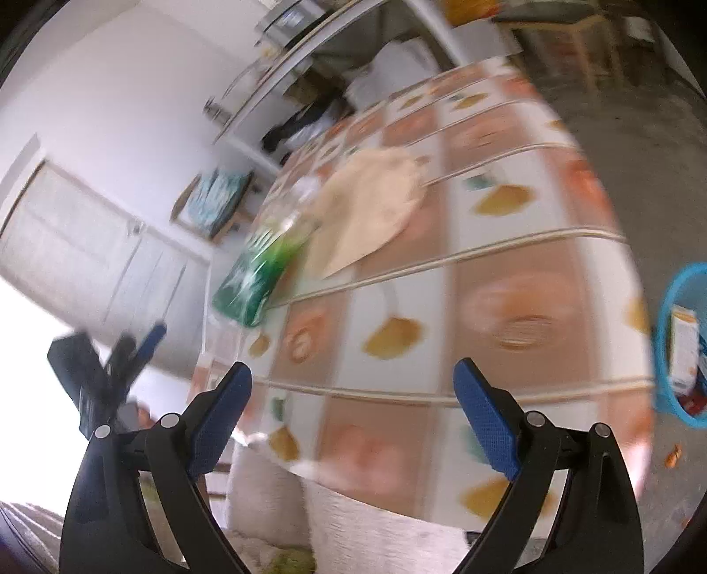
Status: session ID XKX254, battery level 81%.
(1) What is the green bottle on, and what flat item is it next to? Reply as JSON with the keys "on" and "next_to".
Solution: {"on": "table", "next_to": "flat tan item"}
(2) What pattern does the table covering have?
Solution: Pink and white checks with fruit-like prints
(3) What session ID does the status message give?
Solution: The session ID is XKX254.
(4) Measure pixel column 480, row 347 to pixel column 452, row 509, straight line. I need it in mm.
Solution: 98
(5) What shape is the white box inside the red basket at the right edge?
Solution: Rectangular, but the basket is blue.
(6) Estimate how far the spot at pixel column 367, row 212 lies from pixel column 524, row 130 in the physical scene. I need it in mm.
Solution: 182
